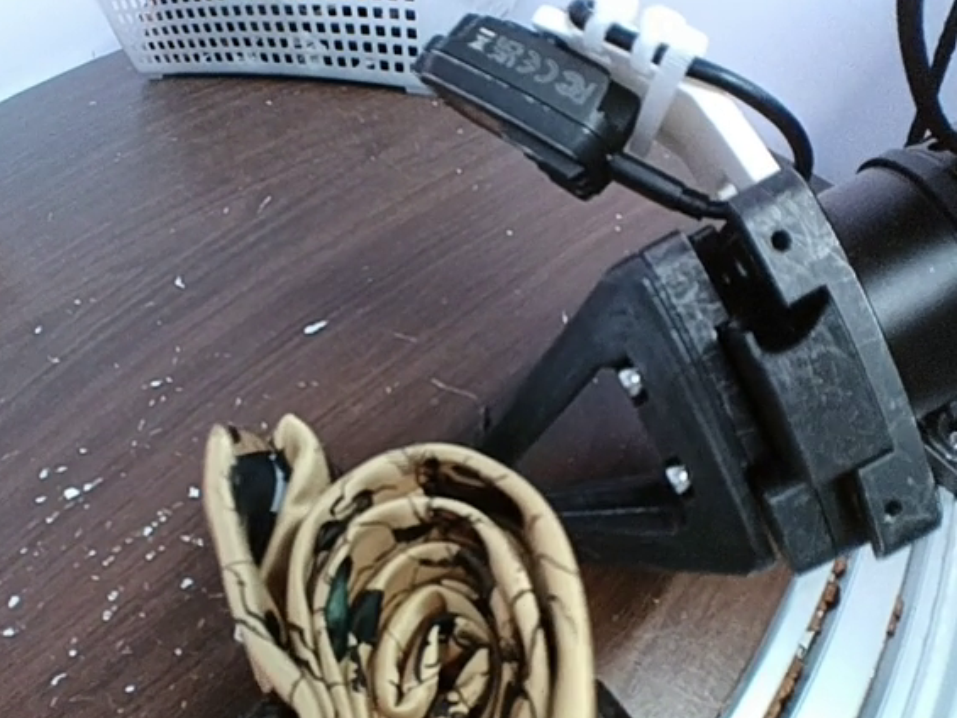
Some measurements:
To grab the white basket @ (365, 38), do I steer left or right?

Left.

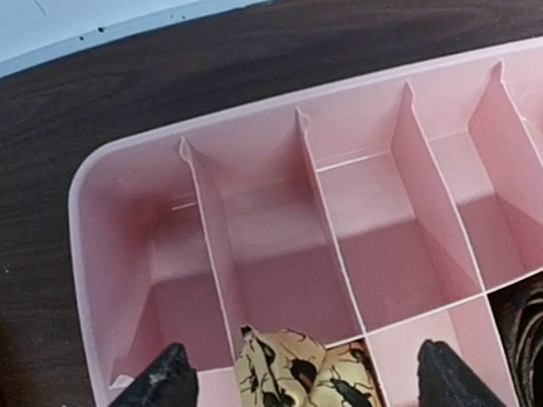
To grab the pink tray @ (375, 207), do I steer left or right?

Right.

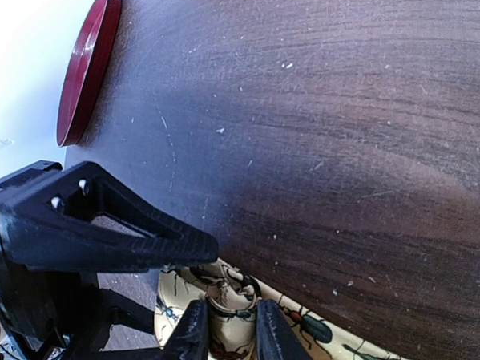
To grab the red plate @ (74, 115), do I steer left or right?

Left.

